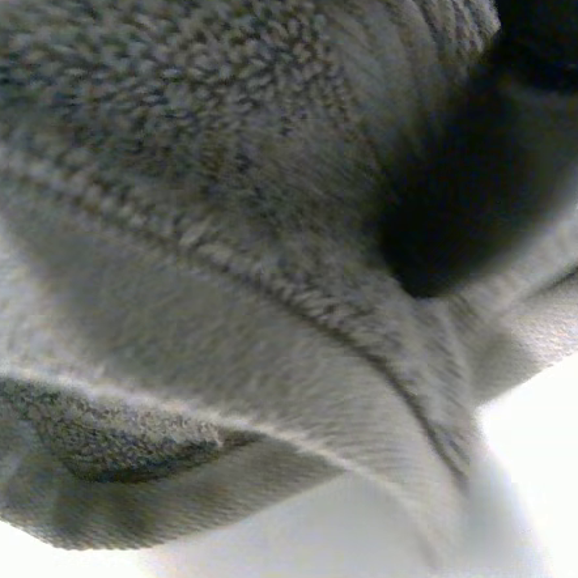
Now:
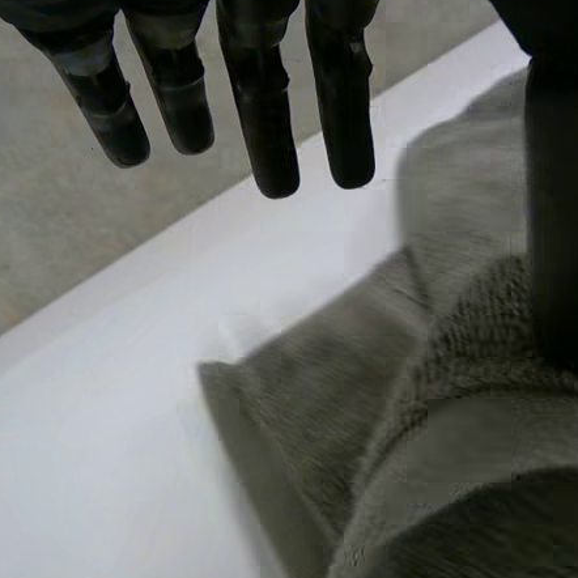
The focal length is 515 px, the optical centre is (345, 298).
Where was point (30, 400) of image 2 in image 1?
out of view
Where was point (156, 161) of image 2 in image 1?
out of view
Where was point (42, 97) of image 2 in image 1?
out of view
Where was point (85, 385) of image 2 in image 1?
out of view
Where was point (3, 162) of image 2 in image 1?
out of view
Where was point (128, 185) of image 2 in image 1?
out of view
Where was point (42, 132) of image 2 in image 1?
out of view
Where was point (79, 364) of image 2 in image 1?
out of view
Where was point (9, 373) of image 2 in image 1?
out of view
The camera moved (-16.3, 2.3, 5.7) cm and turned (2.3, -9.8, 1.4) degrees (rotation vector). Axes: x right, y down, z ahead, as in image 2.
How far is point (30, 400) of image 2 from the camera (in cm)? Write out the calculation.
Same point in image 1: out of view, so can't triangulate
Estimated depth: about 38.5 cm
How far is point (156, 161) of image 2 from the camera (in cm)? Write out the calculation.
Same point in image 1: out of view, so can't triangulate
Estimated depth: about 55.5 cm
